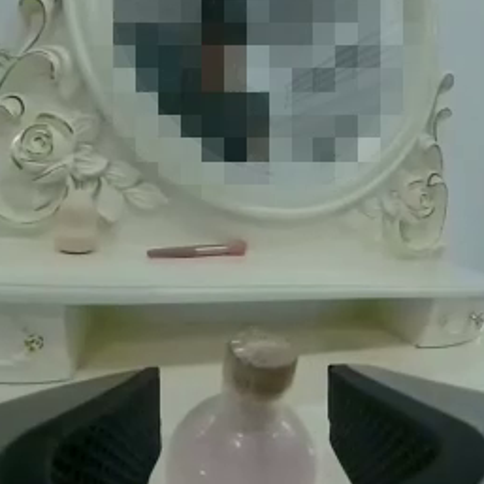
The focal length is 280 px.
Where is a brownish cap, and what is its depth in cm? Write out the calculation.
Position in the image: (262, 362)
Edges: (226, 353), (293, 375)
Apparent span = sqrt((293 - 226)^2 + (375 - 353)^2) = 71 px
True span: about 2.7 cm
Depth = focal length * true span / apparent span = 280 * 2.7 / 71 = 10.6 cm
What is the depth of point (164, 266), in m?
0.248
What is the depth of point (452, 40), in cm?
37.4
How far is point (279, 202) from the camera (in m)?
0.329
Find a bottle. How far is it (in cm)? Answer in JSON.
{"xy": [242, 452], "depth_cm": 10.8}
